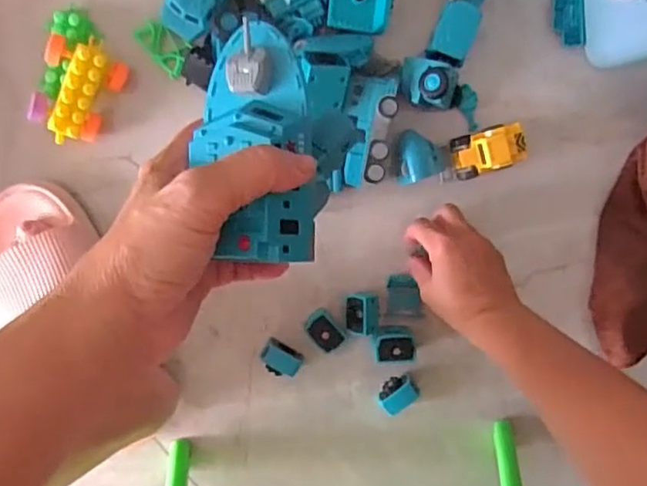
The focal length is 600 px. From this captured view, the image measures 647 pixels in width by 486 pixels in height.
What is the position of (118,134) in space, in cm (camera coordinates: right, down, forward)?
(-18.4, -9.8, 54.9)

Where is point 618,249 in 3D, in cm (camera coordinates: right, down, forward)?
(27.4, 0.6, 54.1)

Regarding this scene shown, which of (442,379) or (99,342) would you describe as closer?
(99,342)

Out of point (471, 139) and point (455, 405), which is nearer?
point (471, 139)

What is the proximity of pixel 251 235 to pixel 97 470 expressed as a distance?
0.425 m

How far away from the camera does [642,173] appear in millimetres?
524

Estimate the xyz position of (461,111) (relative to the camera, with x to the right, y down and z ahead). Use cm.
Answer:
(12.6, -12.0, 54.0)

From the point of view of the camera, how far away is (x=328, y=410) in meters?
0.573

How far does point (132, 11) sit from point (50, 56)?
0.097 m

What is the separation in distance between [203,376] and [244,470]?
102 millimetres

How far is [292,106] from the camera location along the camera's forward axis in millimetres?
272

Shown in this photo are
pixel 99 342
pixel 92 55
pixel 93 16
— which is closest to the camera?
pixel 99 342

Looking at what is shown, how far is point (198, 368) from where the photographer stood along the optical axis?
22.13 inches

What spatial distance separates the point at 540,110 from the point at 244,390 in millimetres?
381

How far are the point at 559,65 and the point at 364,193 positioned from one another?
0.215m

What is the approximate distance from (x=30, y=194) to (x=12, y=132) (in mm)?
68

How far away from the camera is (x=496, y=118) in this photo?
0.543 metres

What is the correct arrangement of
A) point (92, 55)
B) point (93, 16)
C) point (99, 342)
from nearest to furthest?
point (99, 342) < point (92, 55) < point (93, 16)

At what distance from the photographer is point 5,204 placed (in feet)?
1.695

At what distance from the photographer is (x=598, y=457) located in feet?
1.017

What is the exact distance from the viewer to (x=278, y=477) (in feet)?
1.904

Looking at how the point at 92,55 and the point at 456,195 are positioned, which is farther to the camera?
the point at 456,195

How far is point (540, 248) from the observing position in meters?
0.565
